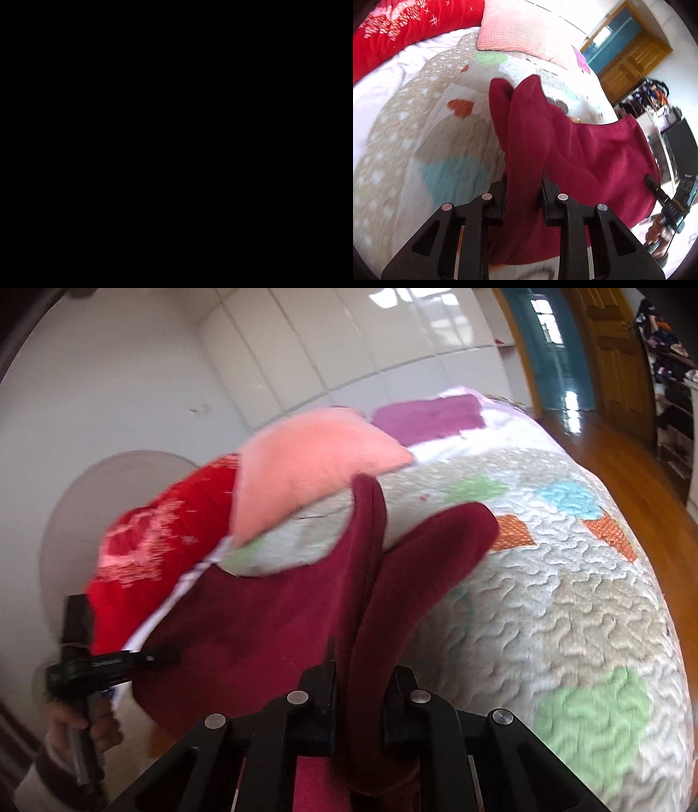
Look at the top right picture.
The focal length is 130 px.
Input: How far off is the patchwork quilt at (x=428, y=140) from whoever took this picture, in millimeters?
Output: 144 millimeters
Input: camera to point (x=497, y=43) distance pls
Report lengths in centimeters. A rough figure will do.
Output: 28 centimeters
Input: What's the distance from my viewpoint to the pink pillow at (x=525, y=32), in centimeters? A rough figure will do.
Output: 28 centimeters
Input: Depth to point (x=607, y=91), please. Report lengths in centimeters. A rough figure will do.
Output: 223 centimeters
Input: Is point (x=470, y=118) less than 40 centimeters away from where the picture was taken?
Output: yes
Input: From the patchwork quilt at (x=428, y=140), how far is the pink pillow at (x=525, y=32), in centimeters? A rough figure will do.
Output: 36 centimeters
